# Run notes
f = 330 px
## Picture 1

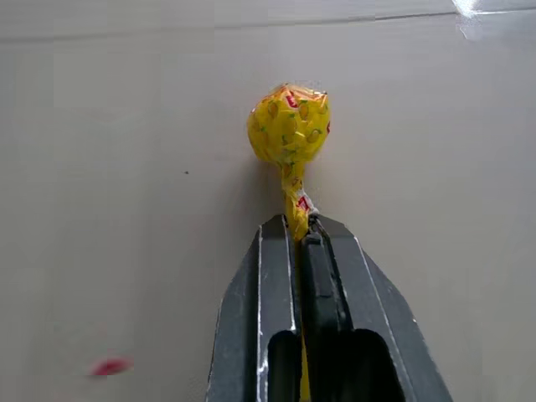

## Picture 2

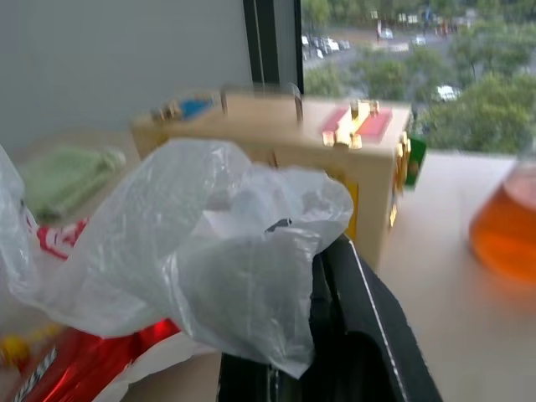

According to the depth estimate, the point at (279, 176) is 10.1 centimetres from the camera.
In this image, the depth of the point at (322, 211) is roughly 8.4 centimetres.
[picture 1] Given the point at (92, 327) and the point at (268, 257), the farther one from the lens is the point at (92, 327).
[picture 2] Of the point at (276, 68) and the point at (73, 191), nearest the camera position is the point at (73, 191).
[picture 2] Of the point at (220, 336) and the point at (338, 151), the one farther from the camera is the point at (338, 151).
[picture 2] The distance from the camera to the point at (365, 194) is 26.3 centimetres.
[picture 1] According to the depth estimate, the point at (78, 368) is 9.6 centimetres from the camera.
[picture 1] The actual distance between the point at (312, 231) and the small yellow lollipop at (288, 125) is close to 3.4 centimetres.
